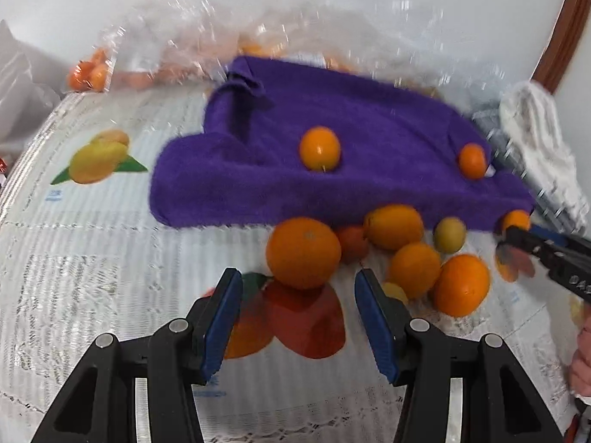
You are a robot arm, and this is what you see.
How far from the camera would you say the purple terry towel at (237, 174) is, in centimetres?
13.9
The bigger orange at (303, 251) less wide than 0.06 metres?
Yes.
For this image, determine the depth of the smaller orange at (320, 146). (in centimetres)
18.7
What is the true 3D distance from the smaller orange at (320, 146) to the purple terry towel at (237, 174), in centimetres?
7.3
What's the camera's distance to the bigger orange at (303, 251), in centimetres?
12.8
